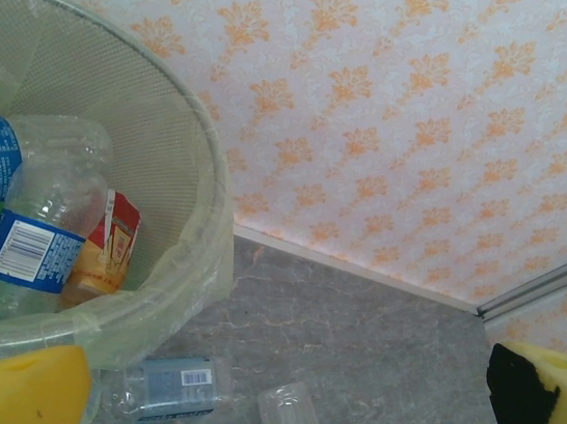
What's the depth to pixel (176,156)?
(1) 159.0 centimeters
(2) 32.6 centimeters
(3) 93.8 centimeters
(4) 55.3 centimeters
2
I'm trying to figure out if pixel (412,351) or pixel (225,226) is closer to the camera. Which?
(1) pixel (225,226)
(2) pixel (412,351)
1
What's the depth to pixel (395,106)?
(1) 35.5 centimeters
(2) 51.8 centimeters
2
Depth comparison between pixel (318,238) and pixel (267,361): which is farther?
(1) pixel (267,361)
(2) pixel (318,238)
2
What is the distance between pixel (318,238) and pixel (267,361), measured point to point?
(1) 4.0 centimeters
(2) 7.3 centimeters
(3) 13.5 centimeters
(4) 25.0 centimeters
4
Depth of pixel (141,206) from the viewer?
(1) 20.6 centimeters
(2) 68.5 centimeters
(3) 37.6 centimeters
3
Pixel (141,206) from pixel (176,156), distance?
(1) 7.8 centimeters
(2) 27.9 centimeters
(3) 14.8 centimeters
1
